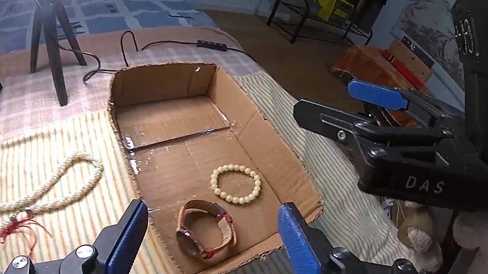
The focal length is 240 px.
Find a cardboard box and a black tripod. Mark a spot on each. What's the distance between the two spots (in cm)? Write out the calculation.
Cardboard box: at (183, 120), depth ≈ 33.5 cm
Black tripod: at (50, 7), depth ≈ 23.7 cm
Offset in the image plane ≈ 24.6 cm
Depth offset = 33.5 - 23.7 = 9.8 cm
Straight-line distance = √(offset in the image plane² + depth offset²) = √(24.6² + 9.8²) = 26.5 cm
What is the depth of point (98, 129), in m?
0.294
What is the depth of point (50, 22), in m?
0.248
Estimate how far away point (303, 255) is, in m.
0.077
